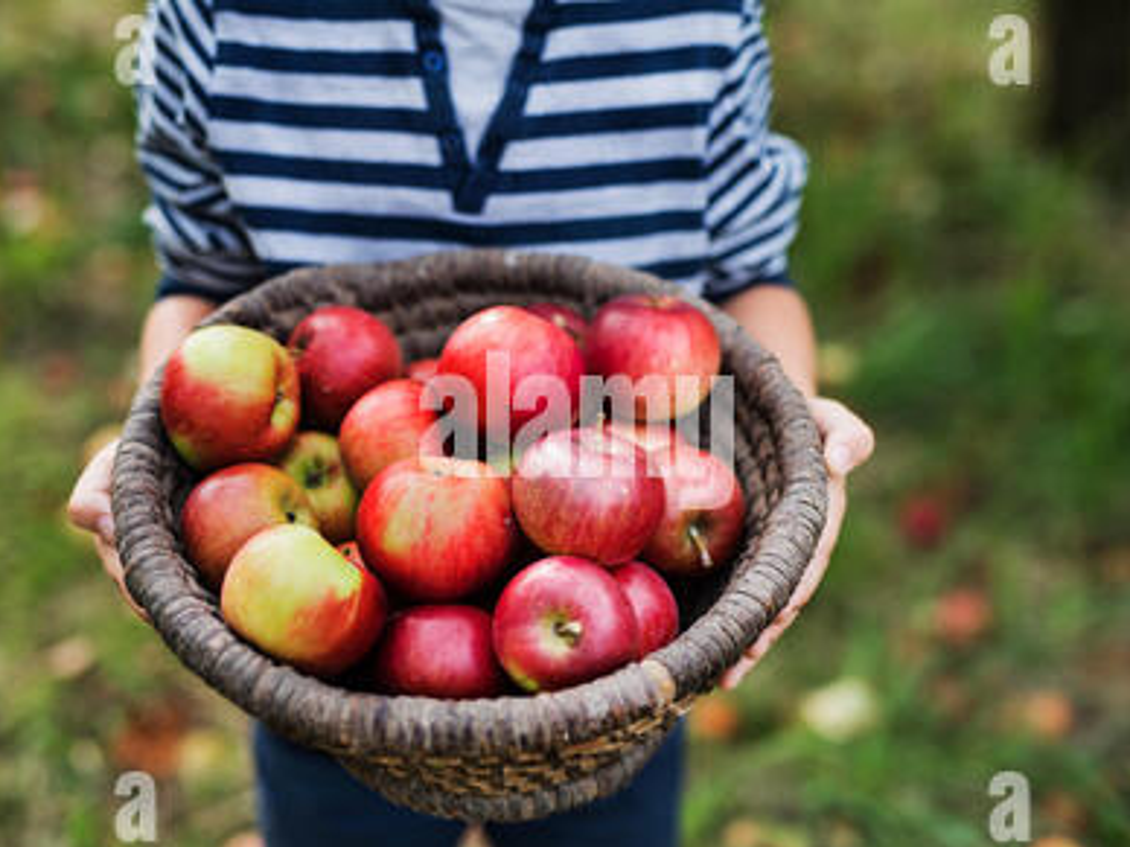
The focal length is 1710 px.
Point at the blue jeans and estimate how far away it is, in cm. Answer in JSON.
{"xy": [426, 842], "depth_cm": 104.1}
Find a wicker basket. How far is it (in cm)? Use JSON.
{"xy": [481, 729], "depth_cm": 76.7}
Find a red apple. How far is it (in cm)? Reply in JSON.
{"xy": [304, 601], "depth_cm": 81.1}
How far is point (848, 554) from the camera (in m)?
1.529
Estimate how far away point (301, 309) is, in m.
0.964
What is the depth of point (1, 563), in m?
1.506
